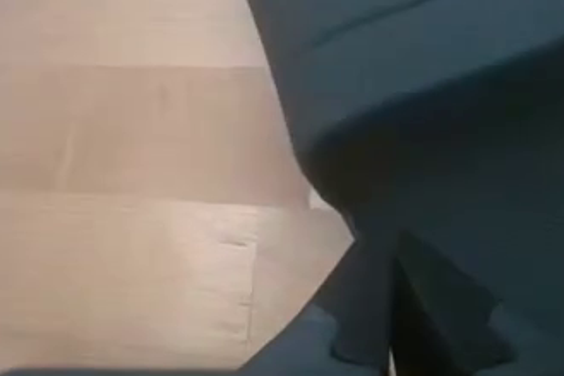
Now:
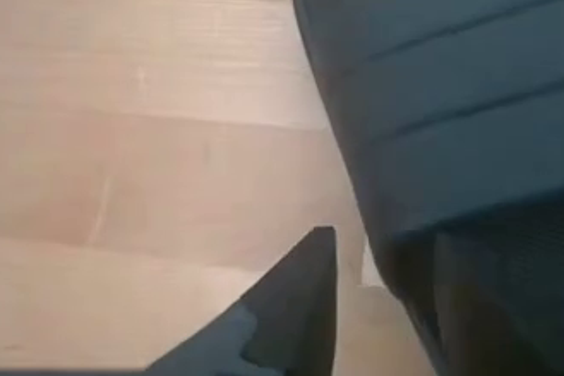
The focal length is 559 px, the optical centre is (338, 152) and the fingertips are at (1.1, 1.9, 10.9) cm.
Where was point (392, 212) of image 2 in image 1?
[311, 115]
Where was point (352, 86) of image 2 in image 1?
[278, 2]
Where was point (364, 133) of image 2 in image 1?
[288, 44]
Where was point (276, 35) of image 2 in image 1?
out of view
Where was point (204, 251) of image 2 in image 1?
[166, 188]
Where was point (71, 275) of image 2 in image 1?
[44, 218]
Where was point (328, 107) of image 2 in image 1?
[261, 34]
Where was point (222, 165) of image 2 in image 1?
[176, 107]
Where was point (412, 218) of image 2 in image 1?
[328, 118]
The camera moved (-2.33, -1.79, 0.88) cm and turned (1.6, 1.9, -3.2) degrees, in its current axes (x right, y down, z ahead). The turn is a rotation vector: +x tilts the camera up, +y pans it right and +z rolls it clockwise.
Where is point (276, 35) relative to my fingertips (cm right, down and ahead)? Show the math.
In image 1: out of view, so can't triangulate
Depth by eye ≈ 19.2 cm
Right of the camera = (x - centre x) × depth / focal length = (276 - 338) × 19.2 / 559 = -2.1 cm
Down from the camera = (y - centre y) × depth / focal length = (35 - 152) × 19.2 / 559 = -4.0 cm
Offset = (right, down, depth) - fingertips = (-2.1, -4.0, 19.2) - (1.1, 1.9, 10.9) = (-3.2, -5.9, 8.3) cm
Is that point where the fingertips would close? no
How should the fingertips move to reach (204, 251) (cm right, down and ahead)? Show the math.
In image 1: (166, 188)
Lens distortion: small
Corrected for the turn = (166, 188) rotated by (-1.6, -1.9, 3.2) degrees = (143, 194)
Parallax in x = 143 - 204 = -61 px
Pixels from centre = 143 - 338 = -195 px
Depth = (focal length × move right - pixels from centre × move ahead) / parallax = (559 × (-2.33) - (-195) × 0.88) / (-61) = (-1302.47 - (-171.6)) / (-61) = -1130.87 / (-61) = 18.5 cm
Right of the camera = (x - centre x) × depth / focal length = (204 - 338) × 18.5 / 559 = -4.4 cm
Down from the camera = (y - centre y) × depth / focal length = (251 - 152) × 18.5 / 559 = 3.3 cm
Offset = (right, down, depth) - fingertips = (-4.4, 3.3, 18.5) - (1.1, 1.9, 10.9) = (-5.5, 1.4, 7.6) cm
Is that point where the fingertips would close? no
